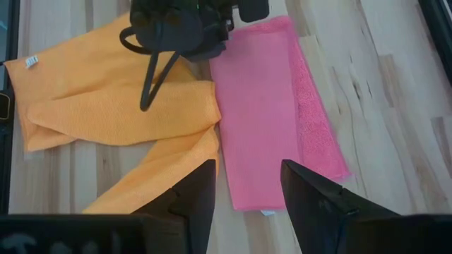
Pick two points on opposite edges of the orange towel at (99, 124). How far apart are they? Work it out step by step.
True size ≈ 28.8 cm
Edges: (35, 150), (208, 81)
Size in the image = √((208 − 35)² + (150 − 81)²) = 186 px
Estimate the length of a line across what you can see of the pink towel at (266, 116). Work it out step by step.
True size ≈ 16.7 cm
Edges: (221, 134), (319, 97)
Size in the image = √((319 − 221)² + (134 − 97)²) = 105 px
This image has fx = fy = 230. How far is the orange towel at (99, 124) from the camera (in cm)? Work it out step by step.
Depth = focal length × true size ÷ size in the image = 230 × 28.8 ÷ 186 = 35.6 cm
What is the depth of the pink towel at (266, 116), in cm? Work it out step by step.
Depth = focal length × true size ÷ size in the image = 230 × 16.7 ÷ 105 = 36.6 cm
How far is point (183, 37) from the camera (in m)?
0.213
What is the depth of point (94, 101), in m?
0.359
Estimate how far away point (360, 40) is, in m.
0.389
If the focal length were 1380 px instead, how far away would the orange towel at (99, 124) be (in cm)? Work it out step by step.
Depth = focal length × true size ÷ size in the image = 1380 × 28.8 ÷ 186 = 213.7 cm
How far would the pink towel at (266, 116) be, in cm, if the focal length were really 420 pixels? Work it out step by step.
Depth = focal length × true size ÷ size in the image = 420 × 16.7 ÷ 105 = 66.8 cm
